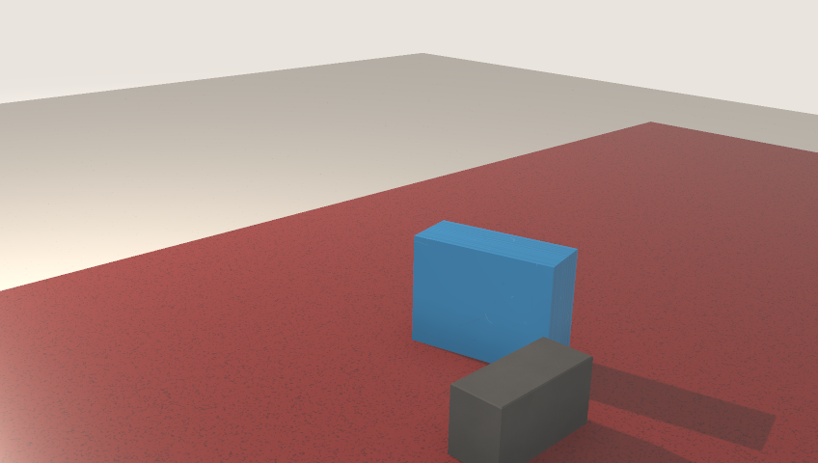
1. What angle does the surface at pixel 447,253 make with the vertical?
0 deg
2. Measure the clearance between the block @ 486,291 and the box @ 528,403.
3.1 centimetres
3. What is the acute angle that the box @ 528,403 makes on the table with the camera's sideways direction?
45 deg
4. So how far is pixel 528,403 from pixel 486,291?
12.8 centimetres
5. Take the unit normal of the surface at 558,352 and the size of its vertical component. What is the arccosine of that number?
0 deg
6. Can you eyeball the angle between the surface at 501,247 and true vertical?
90 deg
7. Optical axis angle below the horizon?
19 deg
